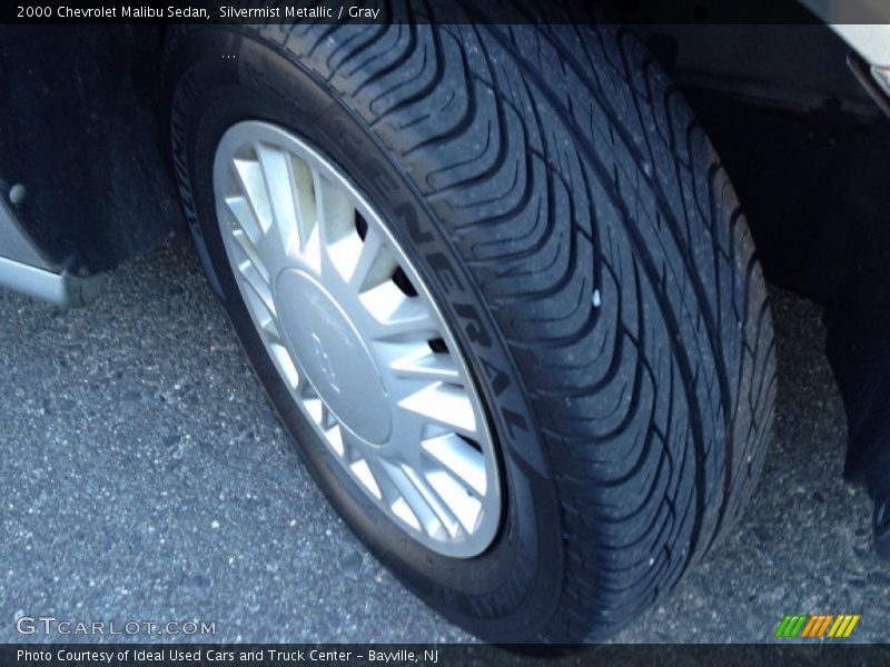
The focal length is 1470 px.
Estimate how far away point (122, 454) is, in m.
1.53
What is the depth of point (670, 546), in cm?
117.0
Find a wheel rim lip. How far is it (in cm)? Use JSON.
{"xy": [423, 290], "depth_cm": 112.8}
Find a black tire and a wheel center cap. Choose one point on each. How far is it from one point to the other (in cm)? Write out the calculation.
Black tire: at (526, 288), depth ≈ 105.0 cm
Wheel center cap: at (333, 356), depth ≈ 127.2 cm
Offset in the image plane ≈ 16.4 cm
Depth offset = 127.2 − 105.0 = 22.2 cm
Straight-line distance = √(offset in the image plane² + depth offset²) = √(16.4² + 22.2²) = 27.6 cm
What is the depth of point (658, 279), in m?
1.08
